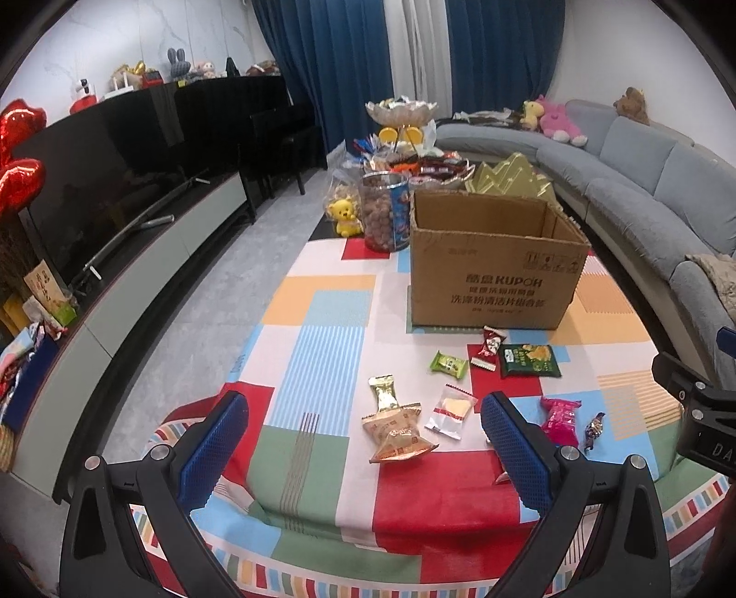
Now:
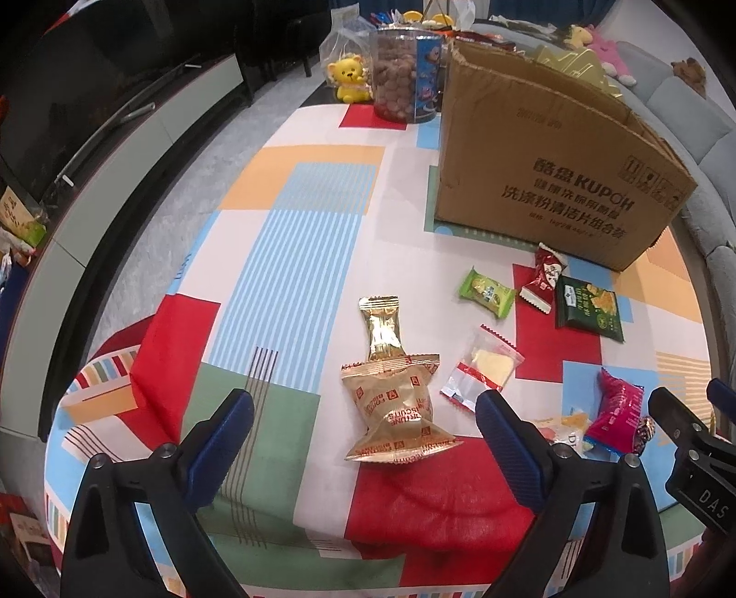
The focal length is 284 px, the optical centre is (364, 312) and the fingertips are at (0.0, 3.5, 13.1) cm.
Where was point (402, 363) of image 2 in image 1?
[398, 410]
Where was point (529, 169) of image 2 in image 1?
[463, 282]
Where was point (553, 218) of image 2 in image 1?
[489, 308]
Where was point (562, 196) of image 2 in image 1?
[489, 292]
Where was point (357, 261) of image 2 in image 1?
[365, 356]
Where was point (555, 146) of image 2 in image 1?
[476, 264]
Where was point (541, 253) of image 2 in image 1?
[486, 332]
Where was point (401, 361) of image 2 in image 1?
[398, 409]
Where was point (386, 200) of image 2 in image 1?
[379, 314]
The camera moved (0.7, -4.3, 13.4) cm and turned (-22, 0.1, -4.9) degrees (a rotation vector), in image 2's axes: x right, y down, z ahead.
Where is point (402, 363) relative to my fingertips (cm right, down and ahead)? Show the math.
In image 1: (398, 410)
Lens distortion: too large to triangulate
Estimated depth ≈ 18.9 cm
Right of the camera = (x − centre x) × depth / focal length = (402 − 364) × 18.9 / 284 = 2.5 cm
Down from the camera = (y − centre y) × depth / focal length = (363 − 312) × 18.9 / 284 = 3.4 cm
Offset = (right, down, depth) − fingertips = (2.5, 3.4, 18.9) − (0.0, 3.5, 13.1) = (2.5, -0.1, 5.8) cm
Between the fingers? no
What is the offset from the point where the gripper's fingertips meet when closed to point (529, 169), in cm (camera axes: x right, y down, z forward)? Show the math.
In image 1: (463, 282)
Lens distortion: too large to triangulate
Estimated depth ≈ 16.7 cm
Right of the camera ≈ 12.4 cm
Down from the camera ≈ -10.8 cm
Offset = (right, down, depth) − fingertips = (12.4, -10.8, 16.7) − (0.0, 3.5, 13.1) = (12.4, -14.3, 3.6) cm
Between the fingers? no
